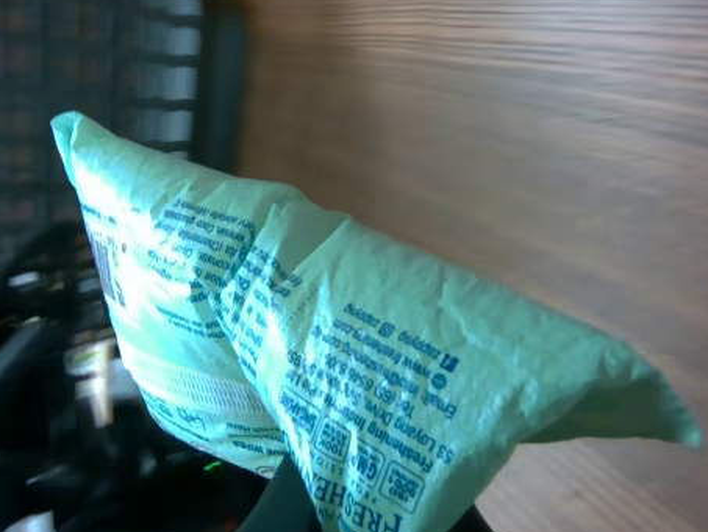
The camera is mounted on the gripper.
Measured from the camera, pixel (x=377, y=227) sits behind pixel (x=644, y=24) by 5 inches.
Measured from the camera, pixel (x=160, y=79) sits behind pixel (x=316, y=160) by 3 inches.
Measured from the camera, pixel (x=2, y=423) sits behind pixel (x=646, y=86) by 4 inches.
Relative to the camera, pixel (x=594, y=305) sits at a depth of 7 inches.
